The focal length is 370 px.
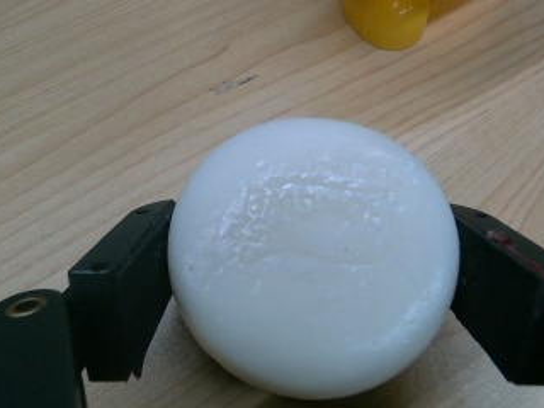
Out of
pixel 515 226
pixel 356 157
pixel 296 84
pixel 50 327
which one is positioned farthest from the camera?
pixel 296 84

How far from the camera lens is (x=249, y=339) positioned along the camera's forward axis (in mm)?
70

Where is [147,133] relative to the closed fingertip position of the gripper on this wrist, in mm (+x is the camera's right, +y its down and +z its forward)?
(-55, -34, 22)

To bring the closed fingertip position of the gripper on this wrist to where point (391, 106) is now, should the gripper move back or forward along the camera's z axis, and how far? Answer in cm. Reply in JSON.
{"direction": "forward", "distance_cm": 2.4}

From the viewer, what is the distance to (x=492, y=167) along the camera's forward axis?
124mm

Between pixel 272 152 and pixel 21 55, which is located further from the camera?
pixel 21 55

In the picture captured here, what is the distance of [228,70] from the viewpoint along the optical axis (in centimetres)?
14.8

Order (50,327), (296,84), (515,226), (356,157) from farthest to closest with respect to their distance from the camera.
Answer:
(296,84) → (515,226) → (356,157) → (50,327)

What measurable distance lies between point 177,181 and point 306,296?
2.82 inches

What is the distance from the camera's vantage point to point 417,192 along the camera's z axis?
7.9cm

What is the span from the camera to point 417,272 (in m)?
0.07

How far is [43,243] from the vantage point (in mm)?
117

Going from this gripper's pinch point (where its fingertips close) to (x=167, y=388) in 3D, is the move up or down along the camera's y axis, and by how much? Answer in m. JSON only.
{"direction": "down", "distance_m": 0.042}

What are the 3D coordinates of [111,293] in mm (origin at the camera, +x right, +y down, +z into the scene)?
(-28, 16, 65)

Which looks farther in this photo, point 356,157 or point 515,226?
point 515,226

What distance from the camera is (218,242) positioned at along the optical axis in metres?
0.08

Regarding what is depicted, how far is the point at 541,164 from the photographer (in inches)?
4.90

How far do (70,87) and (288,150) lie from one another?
11.2 cm

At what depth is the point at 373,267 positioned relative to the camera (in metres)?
0.07

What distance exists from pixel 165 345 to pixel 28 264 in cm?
5.2

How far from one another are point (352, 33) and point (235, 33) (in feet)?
0.16

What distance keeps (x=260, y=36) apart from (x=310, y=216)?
4.33 inches

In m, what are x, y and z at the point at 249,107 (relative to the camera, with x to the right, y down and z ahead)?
(-0.009, -0.036, 0.139)

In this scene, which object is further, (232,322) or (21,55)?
(21,55)

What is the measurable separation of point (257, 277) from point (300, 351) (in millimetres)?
16

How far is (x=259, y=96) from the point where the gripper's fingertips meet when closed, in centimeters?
5.8

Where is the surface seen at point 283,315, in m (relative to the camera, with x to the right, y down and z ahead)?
(0.002, 0.021, 0.071)
